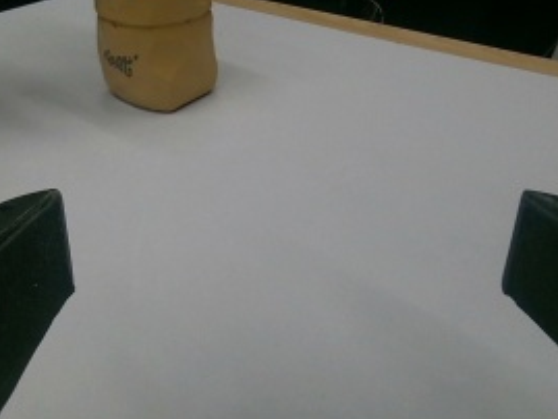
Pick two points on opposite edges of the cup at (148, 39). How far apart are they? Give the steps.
Actual size: about 7.5 cm
Opposite edges: (100, 45), (213, 33)
Size in the image = sqrt((213 - 100)^2 + (45 - 33)^2) = 114 px
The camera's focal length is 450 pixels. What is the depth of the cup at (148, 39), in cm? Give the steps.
Distance from the camera = focal length * actual size / size in the image = 450 * 7.5 / 114 = 29.6 cm
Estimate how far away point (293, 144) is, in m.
0.270
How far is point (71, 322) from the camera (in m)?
0.173
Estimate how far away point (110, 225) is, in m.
0.217
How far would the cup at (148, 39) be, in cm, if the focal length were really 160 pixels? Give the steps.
Distance from the camera = focal length * actual size / size in the image = 160 * 7.5 / 114 = 10.5 cm
